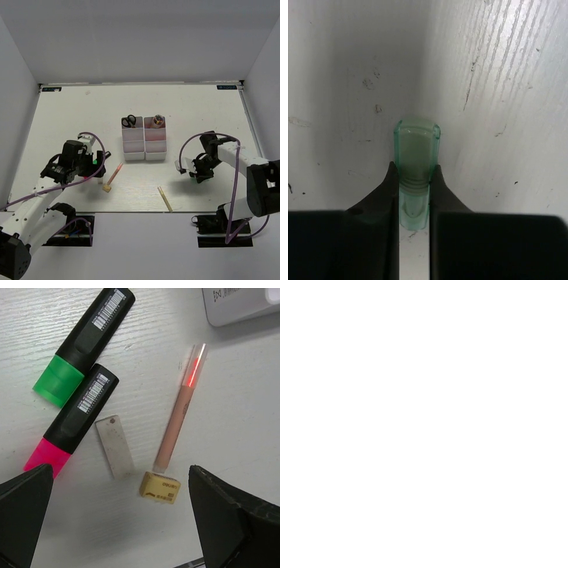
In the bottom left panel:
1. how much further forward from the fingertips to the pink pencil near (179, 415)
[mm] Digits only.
77
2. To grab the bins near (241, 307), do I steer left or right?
right
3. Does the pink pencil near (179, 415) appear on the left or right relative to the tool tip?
right
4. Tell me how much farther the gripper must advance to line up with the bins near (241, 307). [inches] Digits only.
4.0
